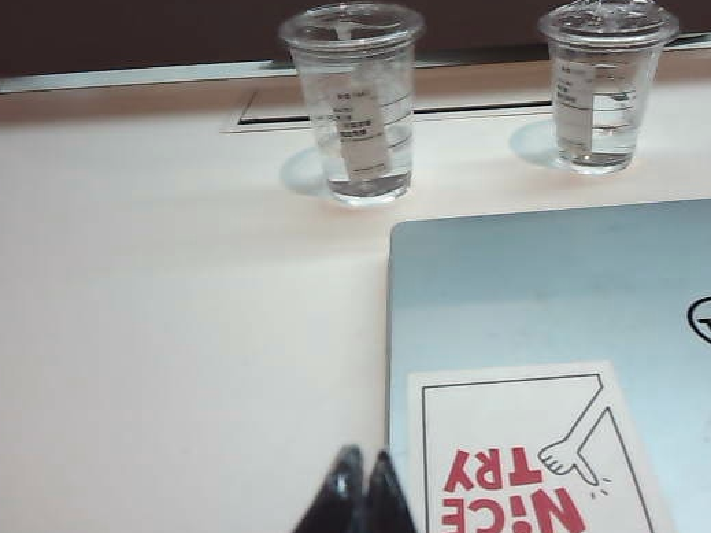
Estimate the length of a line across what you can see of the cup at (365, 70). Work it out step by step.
Actual span ≈ 14.1 cm
Edge pixels: (343, 2), (404, 191)
Apparent span = √((404 − 343)² + (191 − 2)²) = 199 px
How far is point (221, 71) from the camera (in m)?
0.709
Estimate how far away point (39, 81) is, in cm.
71.3
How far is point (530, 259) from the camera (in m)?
0.350
